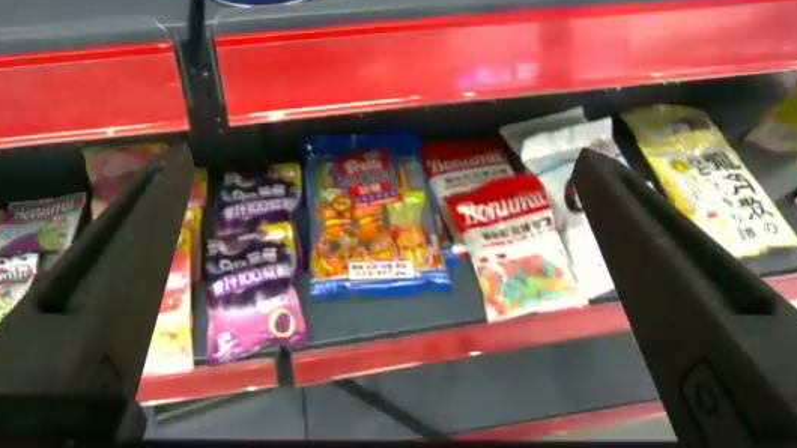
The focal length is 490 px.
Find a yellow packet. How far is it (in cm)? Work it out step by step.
Location: (709, 184)
Opposite edges: (650, 107), (761, 253)
Apparent size = √((761 − 650)² + (253 − 107)²) = 183 px
True size ≈ 25.7 cm
Depth = focal length × true size / apparent size = 490 × 25.7 / 183 = 68.8 cm
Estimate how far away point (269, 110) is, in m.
0.228
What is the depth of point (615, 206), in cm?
10.6
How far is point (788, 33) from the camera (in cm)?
24.9
